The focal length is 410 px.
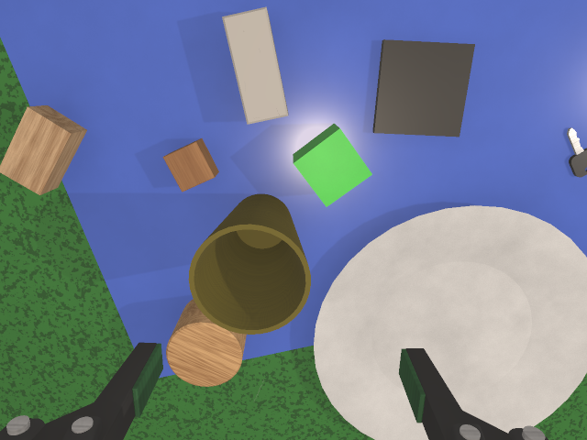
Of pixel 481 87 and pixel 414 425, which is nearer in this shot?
pixel 481 87

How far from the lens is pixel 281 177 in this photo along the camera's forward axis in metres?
0.32

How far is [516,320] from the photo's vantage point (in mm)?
357

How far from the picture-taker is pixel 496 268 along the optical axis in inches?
13.42

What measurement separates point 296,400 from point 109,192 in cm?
25.2

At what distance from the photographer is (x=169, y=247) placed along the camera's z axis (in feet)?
1.11

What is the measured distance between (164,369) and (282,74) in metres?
0.28

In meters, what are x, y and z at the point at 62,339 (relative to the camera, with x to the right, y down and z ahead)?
(-0.206, 0.107, 0.364)

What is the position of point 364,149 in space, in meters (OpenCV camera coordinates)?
(0.055, -0.054, 0.313)

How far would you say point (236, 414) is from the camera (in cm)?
39.2

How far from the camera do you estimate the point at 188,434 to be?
0.40 metres

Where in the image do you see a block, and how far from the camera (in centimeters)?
[191, 165], 29.4 centimeters

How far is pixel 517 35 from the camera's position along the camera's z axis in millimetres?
289

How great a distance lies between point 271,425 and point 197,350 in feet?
0.46

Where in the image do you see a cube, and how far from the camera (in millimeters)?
[330, 165], 278 millimeters

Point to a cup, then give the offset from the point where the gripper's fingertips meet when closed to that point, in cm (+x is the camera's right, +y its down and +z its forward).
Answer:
(251,269), offset (-2.7, -0.9, 16.9)

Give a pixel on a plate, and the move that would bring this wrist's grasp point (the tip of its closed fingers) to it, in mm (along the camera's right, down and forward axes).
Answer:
[466, 315], offset (154, 38, 221)

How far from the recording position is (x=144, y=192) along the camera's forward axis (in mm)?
322

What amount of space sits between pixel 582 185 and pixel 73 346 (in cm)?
45.2

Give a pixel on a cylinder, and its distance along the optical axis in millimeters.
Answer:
(204, 349), 312 millimeters

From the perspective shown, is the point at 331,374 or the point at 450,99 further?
the point at 331,374

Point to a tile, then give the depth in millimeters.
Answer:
(422,87), 293 millimeters

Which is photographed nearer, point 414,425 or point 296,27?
point 296,27
